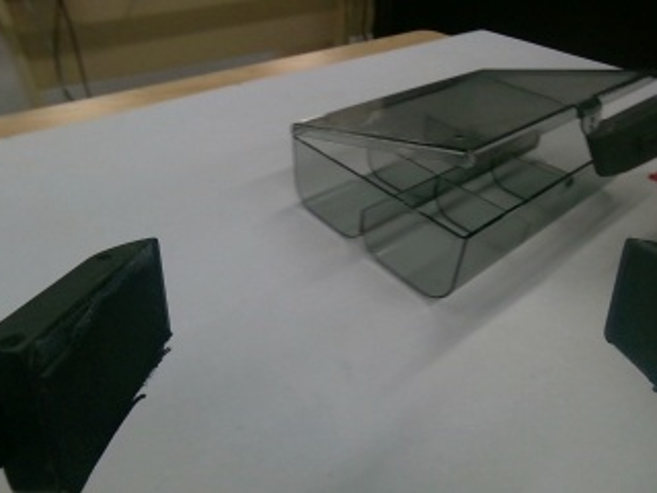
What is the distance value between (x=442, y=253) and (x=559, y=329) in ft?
0.22

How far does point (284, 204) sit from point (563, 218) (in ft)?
0.58

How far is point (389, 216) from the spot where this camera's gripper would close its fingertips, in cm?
10.6

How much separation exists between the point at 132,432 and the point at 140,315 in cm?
10.7

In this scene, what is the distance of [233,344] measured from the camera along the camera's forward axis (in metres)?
0.20

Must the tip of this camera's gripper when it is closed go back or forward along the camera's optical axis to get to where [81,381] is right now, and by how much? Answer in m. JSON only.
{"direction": "back", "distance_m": 0.047}

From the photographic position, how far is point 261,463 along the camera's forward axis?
15.5 centimetres

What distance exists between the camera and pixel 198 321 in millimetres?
205

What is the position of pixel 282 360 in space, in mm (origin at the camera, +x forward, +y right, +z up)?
(189, -19, -48)

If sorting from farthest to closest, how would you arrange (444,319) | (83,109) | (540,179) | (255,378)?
(83,109) > (540,179) > (444,319) > (255,378)

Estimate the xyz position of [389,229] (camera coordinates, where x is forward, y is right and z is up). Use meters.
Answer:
(0.219, 0.030, 0.009)

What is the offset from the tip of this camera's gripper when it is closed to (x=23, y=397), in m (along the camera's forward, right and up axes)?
(-0.054, -0.051, -0.017)

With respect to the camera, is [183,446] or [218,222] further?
[218,222]

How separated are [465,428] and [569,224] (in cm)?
16.4

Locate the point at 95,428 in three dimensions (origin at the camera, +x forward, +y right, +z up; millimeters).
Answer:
(67, -35, -27)

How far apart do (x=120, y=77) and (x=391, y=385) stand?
5.084 ft

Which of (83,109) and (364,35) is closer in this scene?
(83,109)

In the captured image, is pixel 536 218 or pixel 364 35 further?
pixel 364 35

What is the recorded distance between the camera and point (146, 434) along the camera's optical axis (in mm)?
163

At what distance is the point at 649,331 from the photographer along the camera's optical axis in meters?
0.08

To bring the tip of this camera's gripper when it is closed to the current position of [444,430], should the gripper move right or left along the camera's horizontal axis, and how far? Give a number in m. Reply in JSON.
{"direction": "right", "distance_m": 0.031}

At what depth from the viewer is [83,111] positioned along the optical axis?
430 mm

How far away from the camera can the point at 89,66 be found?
1.36 metres

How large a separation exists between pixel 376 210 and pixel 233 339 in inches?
3.59

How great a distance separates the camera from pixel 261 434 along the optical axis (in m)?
0.16

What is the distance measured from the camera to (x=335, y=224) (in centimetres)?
25.8

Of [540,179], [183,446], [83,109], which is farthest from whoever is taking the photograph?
[83,109]
